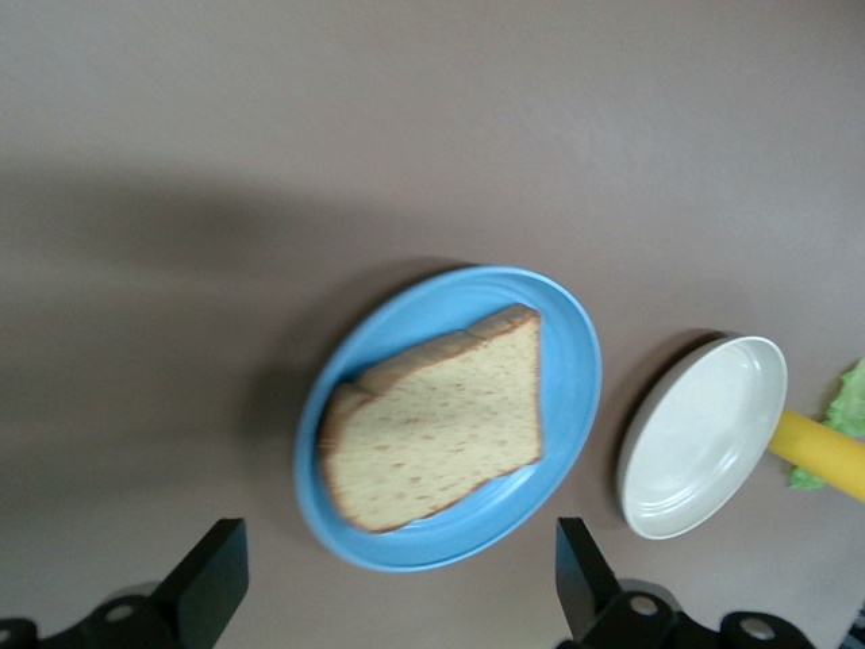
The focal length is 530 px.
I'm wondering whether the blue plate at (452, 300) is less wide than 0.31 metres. yes
